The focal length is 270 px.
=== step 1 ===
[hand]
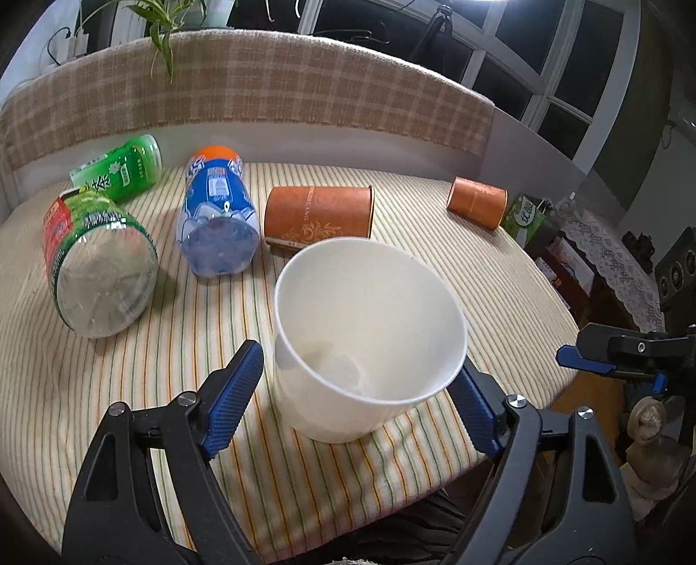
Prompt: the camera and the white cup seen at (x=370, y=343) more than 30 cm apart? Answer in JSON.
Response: {"result": false}

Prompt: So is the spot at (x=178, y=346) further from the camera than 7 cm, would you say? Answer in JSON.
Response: {"result": true}

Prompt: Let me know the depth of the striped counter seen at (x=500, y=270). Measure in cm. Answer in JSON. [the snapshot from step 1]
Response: {"result_cm": 32.1}

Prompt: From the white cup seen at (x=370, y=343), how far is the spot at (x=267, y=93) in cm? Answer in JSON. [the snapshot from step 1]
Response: {"result_cm": 34.2}

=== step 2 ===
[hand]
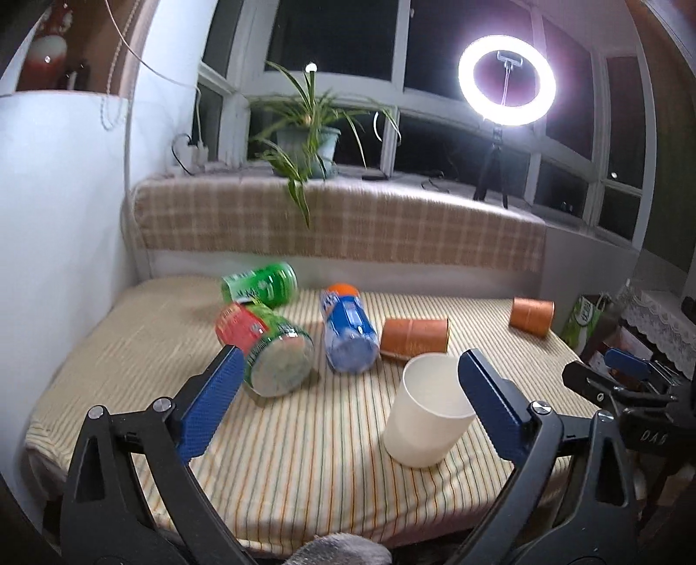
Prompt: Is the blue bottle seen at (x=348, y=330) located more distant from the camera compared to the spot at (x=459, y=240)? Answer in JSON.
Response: {"result": false}

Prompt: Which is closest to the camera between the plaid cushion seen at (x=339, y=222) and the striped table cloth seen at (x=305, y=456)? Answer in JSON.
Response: {"result": "striped table cloth"}

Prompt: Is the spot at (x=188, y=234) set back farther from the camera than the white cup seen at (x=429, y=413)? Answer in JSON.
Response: {"result": true}

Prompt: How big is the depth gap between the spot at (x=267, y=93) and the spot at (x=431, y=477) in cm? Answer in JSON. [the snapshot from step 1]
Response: {"result_cm": 15.8}

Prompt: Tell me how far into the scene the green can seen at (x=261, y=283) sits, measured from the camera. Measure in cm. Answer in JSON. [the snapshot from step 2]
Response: {"result_cm": 40.8}

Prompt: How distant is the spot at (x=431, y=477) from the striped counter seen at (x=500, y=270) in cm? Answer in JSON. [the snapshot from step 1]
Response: {"result_cm": 28.1}

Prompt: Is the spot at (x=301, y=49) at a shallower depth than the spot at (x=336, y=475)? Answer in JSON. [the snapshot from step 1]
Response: {"result": false}

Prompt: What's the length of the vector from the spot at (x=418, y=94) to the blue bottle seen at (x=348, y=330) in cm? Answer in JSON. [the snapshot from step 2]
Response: {"result_cm": 120.6}

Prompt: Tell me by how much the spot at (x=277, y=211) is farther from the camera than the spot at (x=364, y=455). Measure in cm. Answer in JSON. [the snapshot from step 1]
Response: {"result_cm": 6.7}

